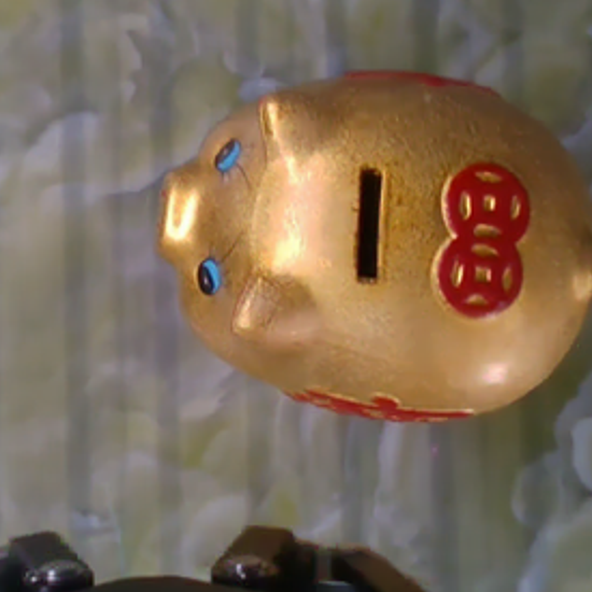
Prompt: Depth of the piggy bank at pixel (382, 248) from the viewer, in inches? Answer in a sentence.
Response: The range from the camera to the piggy bank at pixel (382, 248) is 12.3 in.

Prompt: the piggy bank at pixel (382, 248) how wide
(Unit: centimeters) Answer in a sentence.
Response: The piggy bank at pixel (382, 248) has a width of 14.9 cm.

